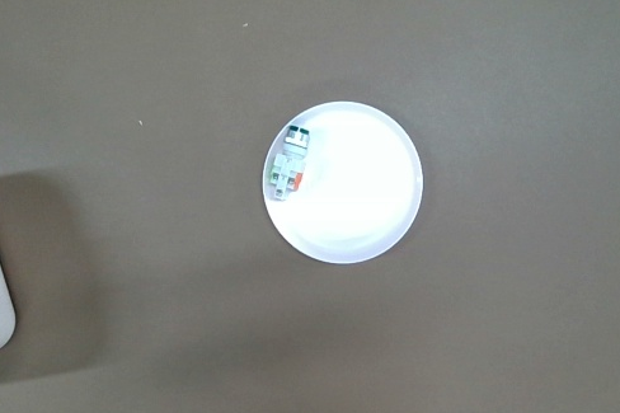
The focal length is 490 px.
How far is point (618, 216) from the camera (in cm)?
57.6
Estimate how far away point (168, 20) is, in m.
0.56
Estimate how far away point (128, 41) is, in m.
0.56
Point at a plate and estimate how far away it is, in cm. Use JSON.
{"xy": [353, 205], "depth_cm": 58.4}
